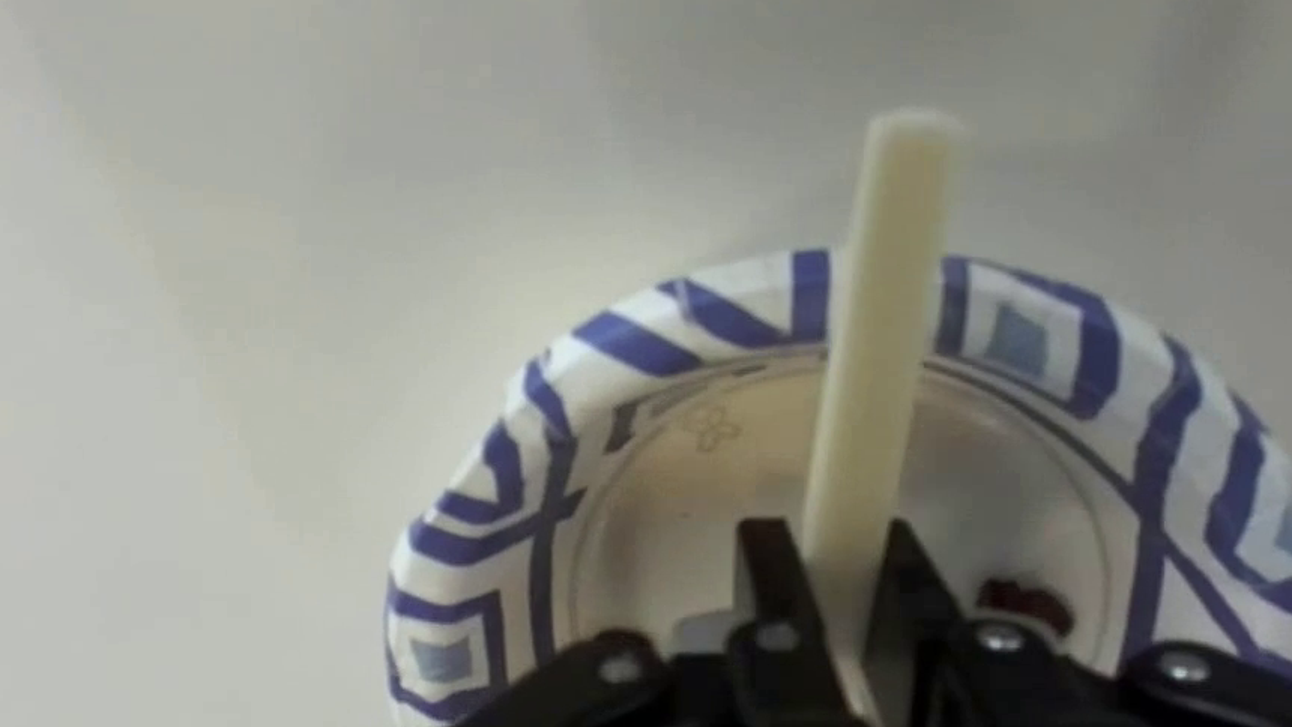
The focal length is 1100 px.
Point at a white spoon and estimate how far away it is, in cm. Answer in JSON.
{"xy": [885, 289], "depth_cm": 13.7}
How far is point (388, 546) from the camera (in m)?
0.22
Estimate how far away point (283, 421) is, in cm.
20.9
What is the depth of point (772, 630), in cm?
13.0
